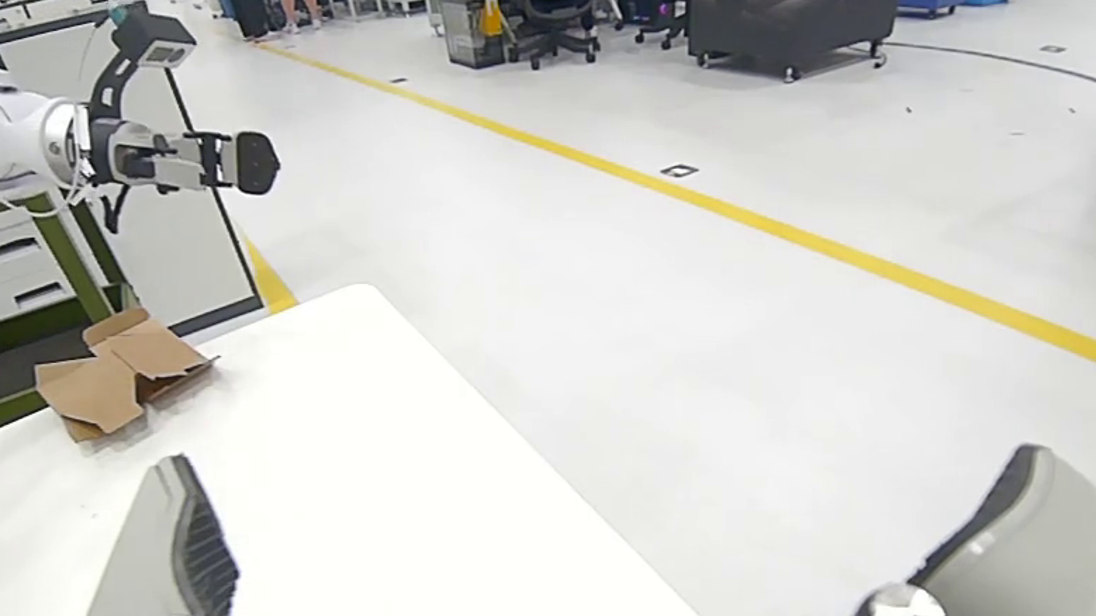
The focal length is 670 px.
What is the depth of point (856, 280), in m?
1.950
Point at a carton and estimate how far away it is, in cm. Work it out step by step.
Pixel: (139, 363)
Edge pixels: (58, 413), (171, 330)
Span in pixels = sqrt((171 - 58)**2 + (413 - 330)**2) = 140 px
Actual span ~ 13.9 cm
Depth = focal length * actual span / span in pixels = 670 * 13.9 / 140 = 66.5 cm
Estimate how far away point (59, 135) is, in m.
0.557
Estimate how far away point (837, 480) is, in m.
1.335
